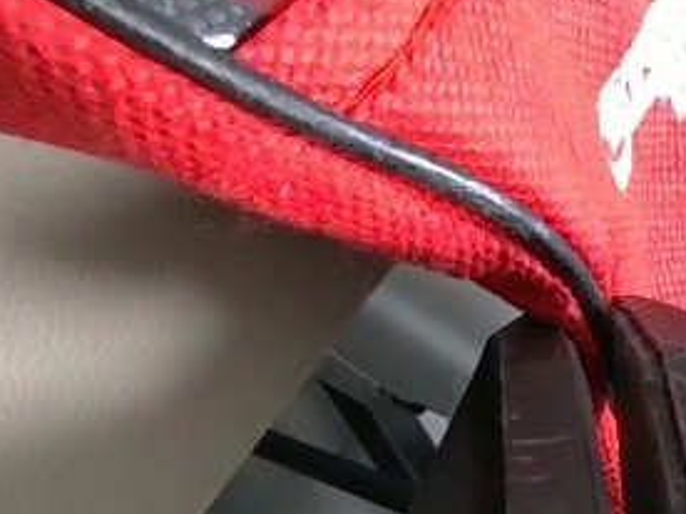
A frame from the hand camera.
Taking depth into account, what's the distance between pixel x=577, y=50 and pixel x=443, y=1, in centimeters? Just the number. 3
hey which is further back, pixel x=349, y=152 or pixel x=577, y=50 pixel x=577, y=50
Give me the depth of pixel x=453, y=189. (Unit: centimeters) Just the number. 7
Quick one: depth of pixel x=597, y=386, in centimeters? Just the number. 9
